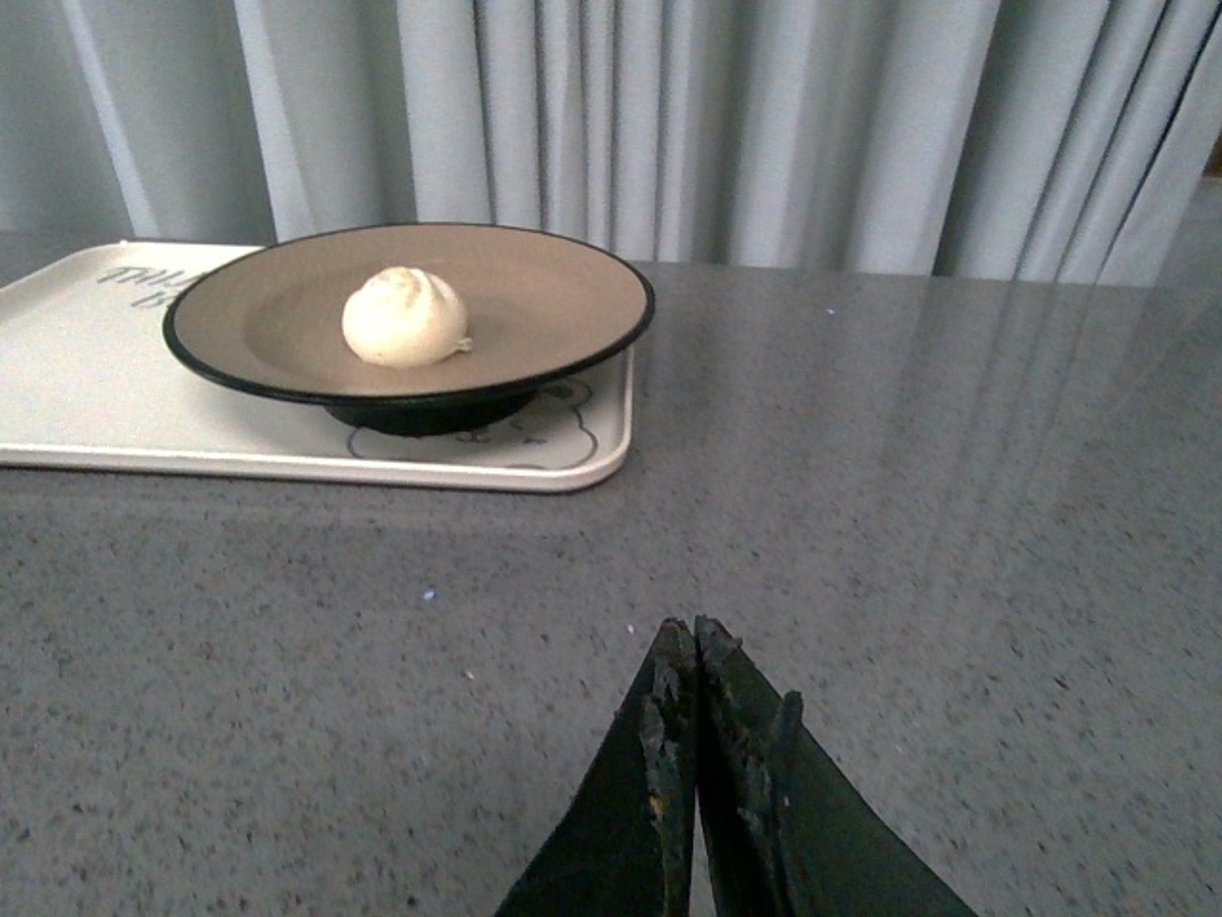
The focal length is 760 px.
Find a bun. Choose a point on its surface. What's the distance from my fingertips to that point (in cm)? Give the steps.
Where the fingertips would meet: pixel (671, 638), depth ~ 10.0 cm
Bun: pixel (405, 318), depth ~ 34.5 cm
Forward = object depth - fingertip depth = 34.5 - 10.0 = 24.5 cm
Right of the fingertips ~ -10.1 cm
Down from the fingertips ~ -9.0 cm
Total distance = sqrt(forward**2 + right**2 + down**2) = sqrt(24.5**2 + (-10.1)**2 + (-9.0)**2) = 28.0 cm
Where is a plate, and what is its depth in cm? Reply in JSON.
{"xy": [556, 287], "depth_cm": 42.1}
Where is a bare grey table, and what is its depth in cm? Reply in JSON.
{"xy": [955, 574], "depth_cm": 28.4}
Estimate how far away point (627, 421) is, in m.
0.343
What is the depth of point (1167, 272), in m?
0.578
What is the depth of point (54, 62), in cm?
55.7
